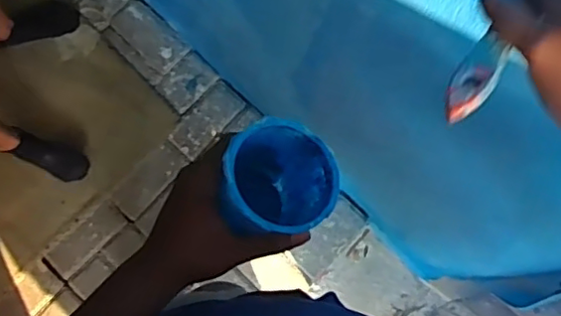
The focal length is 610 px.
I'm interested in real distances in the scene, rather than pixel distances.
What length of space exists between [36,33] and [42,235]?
0.536 meters

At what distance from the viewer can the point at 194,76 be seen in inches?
65.64

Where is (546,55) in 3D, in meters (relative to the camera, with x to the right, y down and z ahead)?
(0.172, -0.066, 0.398)

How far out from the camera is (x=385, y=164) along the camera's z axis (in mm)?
1290

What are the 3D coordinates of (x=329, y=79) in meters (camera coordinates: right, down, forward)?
(0.088, -0.140, 1.105)

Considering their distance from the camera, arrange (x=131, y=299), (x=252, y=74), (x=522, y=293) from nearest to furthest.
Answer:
(x=131, y=299) < (x=522, y=293) < (x=252, y=74)

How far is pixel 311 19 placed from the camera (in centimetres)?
93.0

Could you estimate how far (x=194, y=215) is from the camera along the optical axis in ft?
1.694

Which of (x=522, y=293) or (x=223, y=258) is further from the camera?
(x=522, y=293)

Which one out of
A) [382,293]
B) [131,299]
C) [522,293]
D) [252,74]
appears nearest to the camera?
[131,299]

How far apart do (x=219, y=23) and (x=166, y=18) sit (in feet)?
1.270

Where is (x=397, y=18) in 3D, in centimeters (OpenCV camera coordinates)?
(15.1, -17.9, 79.6)

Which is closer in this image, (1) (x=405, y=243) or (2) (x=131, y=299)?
(2) (x=131, y=299)

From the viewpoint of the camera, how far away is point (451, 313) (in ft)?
4.468

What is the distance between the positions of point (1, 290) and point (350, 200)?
90.1 cm

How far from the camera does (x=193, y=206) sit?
1.694 feet

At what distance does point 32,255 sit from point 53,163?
0.787 feet

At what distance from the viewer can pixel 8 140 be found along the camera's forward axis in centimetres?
150.4

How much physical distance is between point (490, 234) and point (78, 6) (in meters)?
1.261

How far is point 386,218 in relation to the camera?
5.021ft

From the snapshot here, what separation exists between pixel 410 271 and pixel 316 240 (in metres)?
0.318

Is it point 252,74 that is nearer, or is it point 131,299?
point 131,299

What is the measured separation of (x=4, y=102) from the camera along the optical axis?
152.4 centimetres
